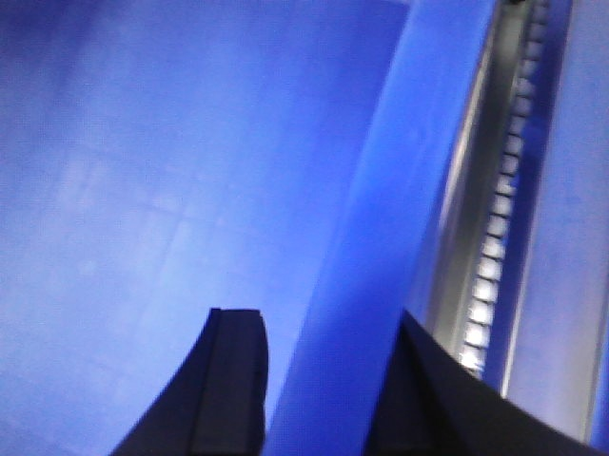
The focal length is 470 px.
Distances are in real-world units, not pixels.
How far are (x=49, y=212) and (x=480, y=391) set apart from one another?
26.6 cm

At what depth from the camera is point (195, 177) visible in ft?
0.885

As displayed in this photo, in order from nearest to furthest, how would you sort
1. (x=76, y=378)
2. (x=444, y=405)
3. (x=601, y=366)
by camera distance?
(x=444, y=405), (x=601, y=366), (x=76, y=378)

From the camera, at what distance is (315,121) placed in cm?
27.0

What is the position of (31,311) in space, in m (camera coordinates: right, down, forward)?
(-0.152, 0.055, 0.264)

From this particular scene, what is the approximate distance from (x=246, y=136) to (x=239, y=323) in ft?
0.600

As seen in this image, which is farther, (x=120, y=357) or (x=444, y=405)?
(x=120, y=357)

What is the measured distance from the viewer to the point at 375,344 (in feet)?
0.285

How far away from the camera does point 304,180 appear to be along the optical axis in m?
0.265

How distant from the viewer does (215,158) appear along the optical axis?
0.887 ft

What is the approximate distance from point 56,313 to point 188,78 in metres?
0.154

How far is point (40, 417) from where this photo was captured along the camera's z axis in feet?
0.810

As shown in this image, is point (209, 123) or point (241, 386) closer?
point (241, 386)

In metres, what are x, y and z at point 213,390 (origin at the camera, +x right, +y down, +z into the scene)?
(-0.016, 0.031, 0.081)

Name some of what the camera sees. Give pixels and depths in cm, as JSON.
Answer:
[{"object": "blue bin", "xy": [144, 190], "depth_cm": 27.2}]

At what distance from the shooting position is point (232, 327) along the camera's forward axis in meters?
0.102

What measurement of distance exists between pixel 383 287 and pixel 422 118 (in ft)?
0.146

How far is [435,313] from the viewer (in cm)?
30.3
